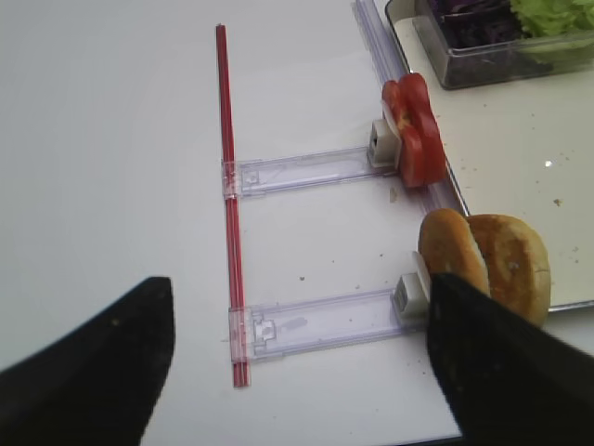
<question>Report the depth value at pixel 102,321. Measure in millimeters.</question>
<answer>91 millimeters</answer>
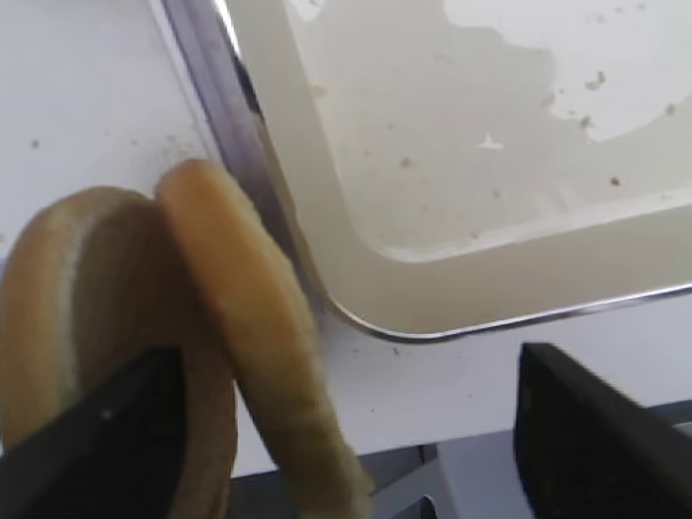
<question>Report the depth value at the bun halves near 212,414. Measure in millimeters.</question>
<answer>161 millimeters</answer>
